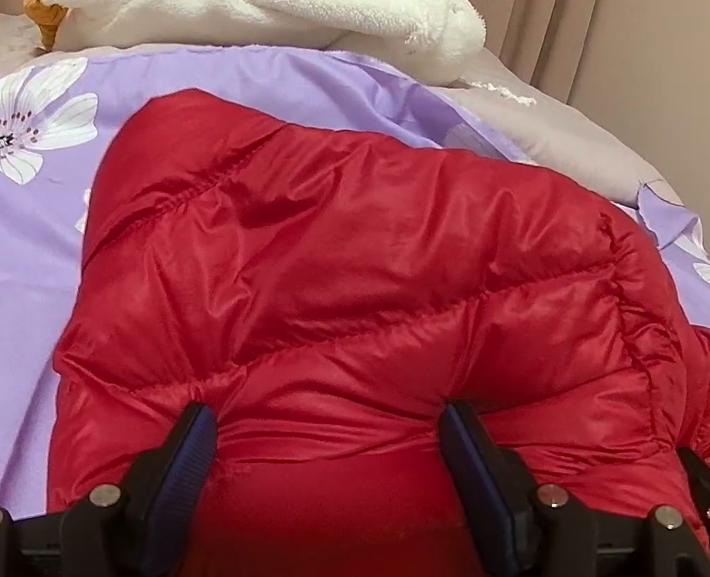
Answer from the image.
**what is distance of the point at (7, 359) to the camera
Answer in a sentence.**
The range from the camera to the point at (7, 359) is 0.140 metres.

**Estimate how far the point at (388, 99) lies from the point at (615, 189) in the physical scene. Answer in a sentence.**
The segment joining the point at (615, 189) and the point at (388, 99) has a length of 0.287 metres.

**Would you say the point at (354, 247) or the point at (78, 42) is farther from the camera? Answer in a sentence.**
Out of the point at (354, 247) and the point at (78, 42), the one further from the camera is the point at (78, 42).

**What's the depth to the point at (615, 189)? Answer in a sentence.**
The point at (615, 189) appears at a camera distance of 0.426 metres.

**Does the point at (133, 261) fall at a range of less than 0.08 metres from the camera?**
No.

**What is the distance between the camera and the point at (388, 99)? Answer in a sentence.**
The point at (388, 99) is at a depth of 0.364 metres.

